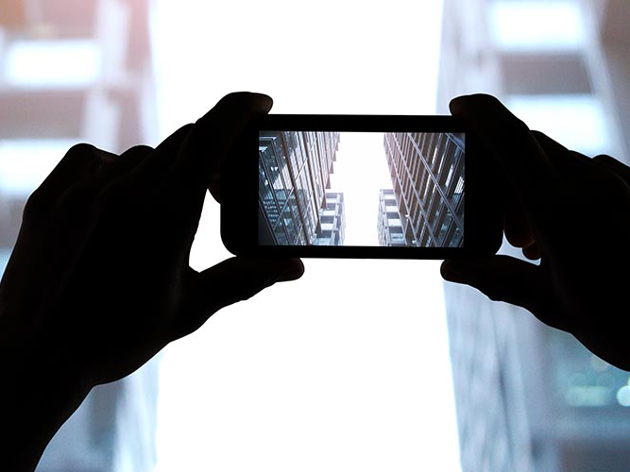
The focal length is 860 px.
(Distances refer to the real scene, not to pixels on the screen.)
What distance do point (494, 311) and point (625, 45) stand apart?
869 centimetres

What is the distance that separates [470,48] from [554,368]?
7354 millimetres

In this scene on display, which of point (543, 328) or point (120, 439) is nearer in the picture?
point (543, 328)

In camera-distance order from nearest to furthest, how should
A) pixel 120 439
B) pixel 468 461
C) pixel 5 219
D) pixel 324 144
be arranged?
pixel 324 144
pixel 5 219
pixel 120 439
pixel 468 461

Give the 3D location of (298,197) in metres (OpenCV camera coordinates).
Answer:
(-0.04, -0.10, 2.24)

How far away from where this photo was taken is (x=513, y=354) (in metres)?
18.0

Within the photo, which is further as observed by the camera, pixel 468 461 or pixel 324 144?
pixel 468 461

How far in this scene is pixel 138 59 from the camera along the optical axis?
16.0 metres

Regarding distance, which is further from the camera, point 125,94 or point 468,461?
point 468,461

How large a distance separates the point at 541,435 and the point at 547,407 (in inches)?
31.7

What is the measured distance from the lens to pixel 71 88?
544 inches

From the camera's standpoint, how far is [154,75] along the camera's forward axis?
1785 cm

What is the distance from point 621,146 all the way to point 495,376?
10266 millimetres

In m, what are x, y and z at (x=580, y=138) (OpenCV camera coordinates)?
(3.93, -1.46, 13.10)

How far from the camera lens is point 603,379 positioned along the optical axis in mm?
12898

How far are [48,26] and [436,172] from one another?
11.8 meters

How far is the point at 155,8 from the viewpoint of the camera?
1474 cm

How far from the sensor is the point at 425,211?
220 centimetres

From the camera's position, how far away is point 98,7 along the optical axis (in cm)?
1345

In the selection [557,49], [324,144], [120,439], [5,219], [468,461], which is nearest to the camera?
[324,144]

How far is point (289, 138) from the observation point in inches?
81.6

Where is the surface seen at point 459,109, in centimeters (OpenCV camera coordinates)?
(28, -25, 168)

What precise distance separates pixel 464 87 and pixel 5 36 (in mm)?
11894
